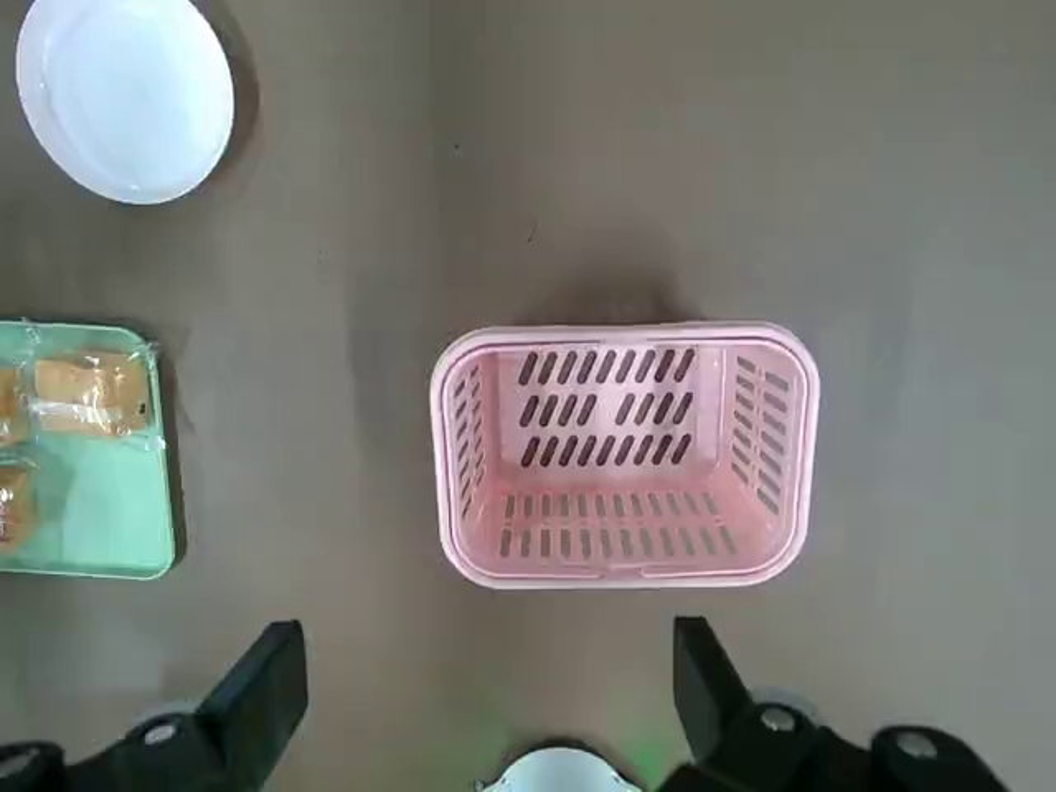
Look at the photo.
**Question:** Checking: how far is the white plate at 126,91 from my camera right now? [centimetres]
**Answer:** 54.8 cm

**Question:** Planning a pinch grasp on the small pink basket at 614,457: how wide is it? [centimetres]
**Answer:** 27.2 cm

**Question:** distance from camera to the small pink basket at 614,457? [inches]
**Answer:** 24.4 in

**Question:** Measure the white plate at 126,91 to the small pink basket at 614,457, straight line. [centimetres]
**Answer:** 54.4 cm

